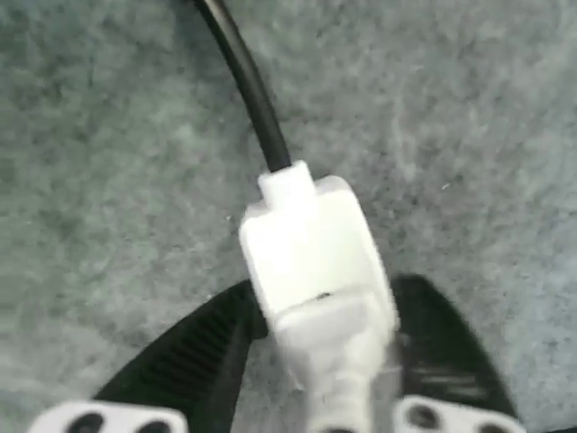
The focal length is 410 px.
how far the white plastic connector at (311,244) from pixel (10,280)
0.077 m
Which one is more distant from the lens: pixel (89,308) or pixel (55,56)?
pixel (89,308)
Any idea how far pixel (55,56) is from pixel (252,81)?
0.041 m
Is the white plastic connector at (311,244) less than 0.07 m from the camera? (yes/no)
no
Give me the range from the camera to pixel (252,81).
0.083 m
